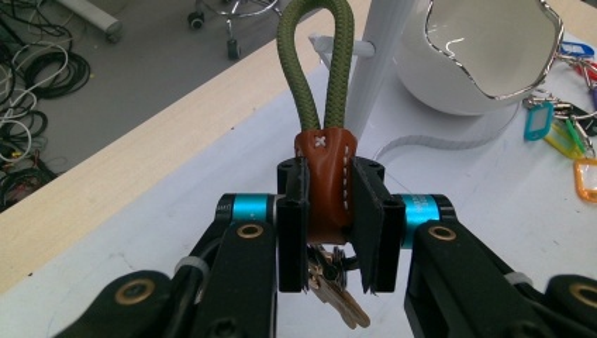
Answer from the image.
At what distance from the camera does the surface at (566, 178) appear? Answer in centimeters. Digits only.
28.9
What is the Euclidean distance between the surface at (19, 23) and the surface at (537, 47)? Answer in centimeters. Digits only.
172.9
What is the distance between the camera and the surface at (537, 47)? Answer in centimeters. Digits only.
26.4
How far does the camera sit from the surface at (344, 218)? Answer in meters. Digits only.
0.092
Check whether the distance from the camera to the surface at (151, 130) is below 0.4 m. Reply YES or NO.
YES
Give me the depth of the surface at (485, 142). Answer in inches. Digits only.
11.7
